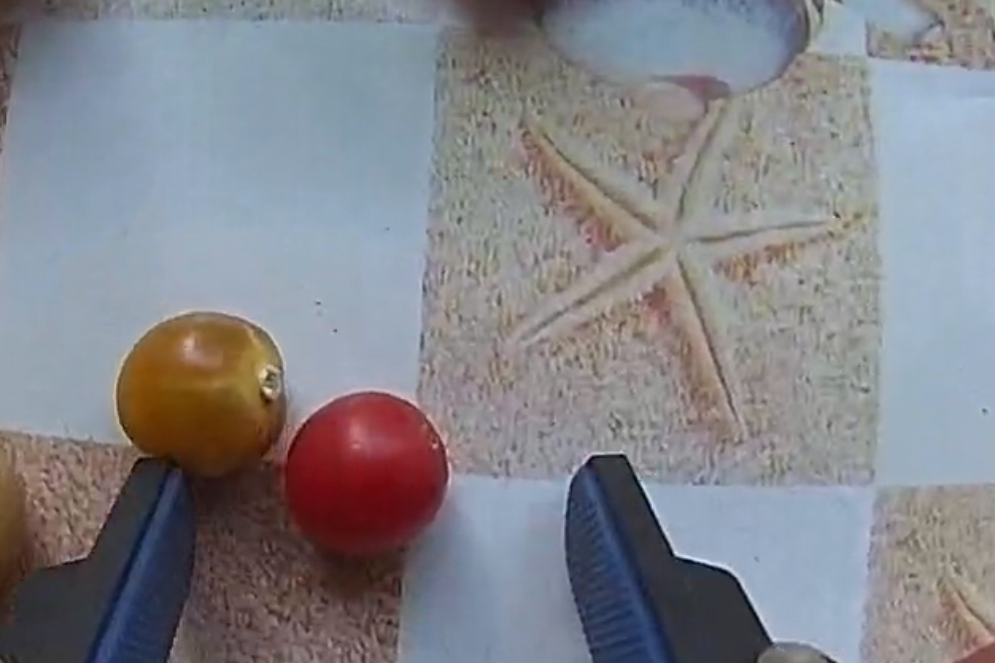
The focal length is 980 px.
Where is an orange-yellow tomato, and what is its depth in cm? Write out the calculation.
Location: (199, 395)
Opposite edges: (115, 394), (285, 394)
Size in pixels = 285 - 115 = 170 px
Actual size ≈ 2.2 cm
Distance from the camera = focal length * actual size / size in pixels = 980 * 2.2 / 170 = 12.7 cm
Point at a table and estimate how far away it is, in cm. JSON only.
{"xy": [243, 172], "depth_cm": 13.9}
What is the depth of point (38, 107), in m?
0.144
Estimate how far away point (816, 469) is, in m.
0.123
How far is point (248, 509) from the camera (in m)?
0.130
